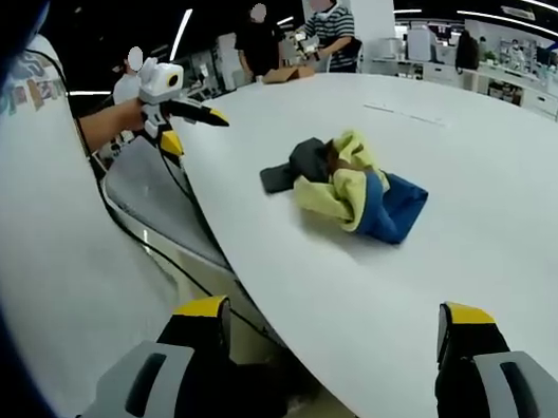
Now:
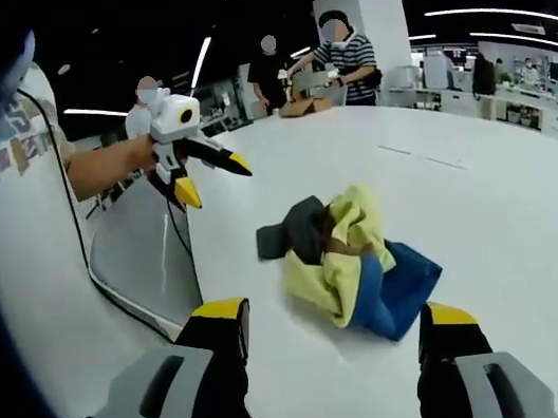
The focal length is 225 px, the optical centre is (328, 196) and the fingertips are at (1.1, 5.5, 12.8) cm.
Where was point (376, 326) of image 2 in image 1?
[381, 231]
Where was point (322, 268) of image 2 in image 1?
[332, 184]
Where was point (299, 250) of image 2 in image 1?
[308, 175]
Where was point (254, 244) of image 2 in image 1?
[258, 182]
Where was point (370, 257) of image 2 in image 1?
[371, 173]
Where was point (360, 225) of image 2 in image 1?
[359, 156]
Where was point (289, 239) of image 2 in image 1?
[296, 168]
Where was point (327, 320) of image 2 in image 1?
[336, 227]
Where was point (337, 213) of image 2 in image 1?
[339, 145]
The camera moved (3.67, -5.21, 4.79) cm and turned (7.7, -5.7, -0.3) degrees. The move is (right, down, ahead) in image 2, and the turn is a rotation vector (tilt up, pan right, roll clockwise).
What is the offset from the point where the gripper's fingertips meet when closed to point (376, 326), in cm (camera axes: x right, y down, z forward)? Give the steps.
Same point in image 1: (381, 231)
Lens distortion: too large to triangulate
Estimated depth ≈ 18.1 cm
Right of the camera ≈ 4.5 cm
Down from the camera ≈ 12.2 cm
Offset = (right, down, depth) - fingertips = (4.5, 12.2, 18.1) - (1.1, 5.5, 12.8) = (3.4, 6.7, 5.3) cm
Between the fingers? no
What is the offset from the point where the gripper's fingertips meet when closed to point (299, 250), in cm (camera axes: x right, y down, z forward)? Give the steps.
Same point in image 1: (308, 175)
Lens distortion: small
Corrected for the turn = (308, 175) rotated by (-7.7, 5.7, 0.3) degrees = (331, 205)
Parallax in y = 205 - 250 = -45 px
Pixels from centre = 205 - 196 = 9 px
Depth = (focal length · move down - pixels from centre · move ahead) / parallax = (225 · (-5.21) - 9 · 4.79) / (-45) = (-1172.25 - 43.11) / (-45) = -1215.36 / (-45) = 27.0 cm
Right of the camera ≈ -3.6 cm
Down from the camera ≈ 6.7 cm
Offset = (right, down, depth) - fingertips = (-3.6, 6.7, 27.0) - (1.1, 5.5, 12.8) = (-4.7, 1.2, 14.2) cm
Between the fingers? no
